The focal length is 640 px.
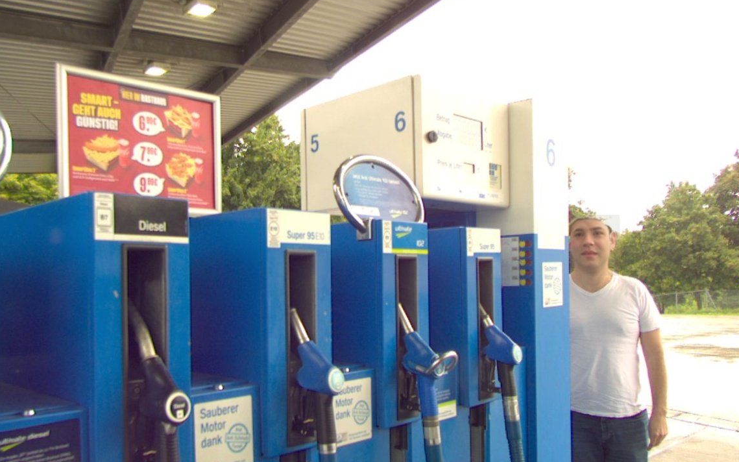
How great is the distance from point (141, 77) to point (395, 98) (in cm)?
88

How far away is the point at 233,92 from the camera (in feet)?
4.92

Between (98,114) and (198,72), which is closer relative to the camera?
(98,114)

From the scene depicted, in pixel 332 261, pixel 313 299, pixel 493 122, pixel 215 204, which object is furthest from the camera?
pixel 493 122

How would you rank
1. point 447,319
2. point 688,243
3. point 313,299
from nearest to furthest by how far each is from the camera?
point 313,299, point 447,319, point 688,243

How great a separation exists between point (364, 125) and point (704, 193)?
5883cm

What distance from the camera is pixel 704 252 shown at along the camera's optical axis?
53.5 meters

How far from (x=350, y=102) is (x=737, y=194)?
61.4m

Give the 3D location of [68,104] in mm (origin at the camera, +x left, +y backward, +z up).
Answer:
(665, -1369, 274)

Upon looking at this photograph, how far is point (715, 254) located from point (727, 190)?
923 centimetres

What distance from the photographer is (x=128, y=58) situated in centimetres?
147

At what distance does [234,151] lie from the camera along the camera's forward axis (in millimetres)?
1578

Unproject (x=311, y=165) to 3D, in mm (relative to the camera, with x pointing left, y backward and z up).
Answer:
(209, -2291, 223)

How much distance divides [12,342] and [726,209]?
59.3 m

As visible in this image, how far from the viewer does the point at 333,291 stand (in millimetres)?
1770

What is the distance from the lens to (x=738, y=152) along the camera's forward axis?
2334 inches

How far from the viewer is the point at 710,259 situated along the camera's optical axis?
5325 cm

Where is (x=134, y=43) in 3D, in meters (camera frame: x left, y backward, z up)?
(0.53, -1.43, 0.41)

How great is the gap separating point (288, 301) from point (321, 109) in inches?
29.1

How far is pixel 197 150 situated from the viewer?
5.08 feet

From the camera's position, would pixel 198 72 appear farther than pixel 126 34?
Yes

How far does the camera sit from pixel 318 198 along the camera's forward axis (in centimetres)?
158

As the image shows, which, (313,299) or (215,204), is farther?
(313,299)
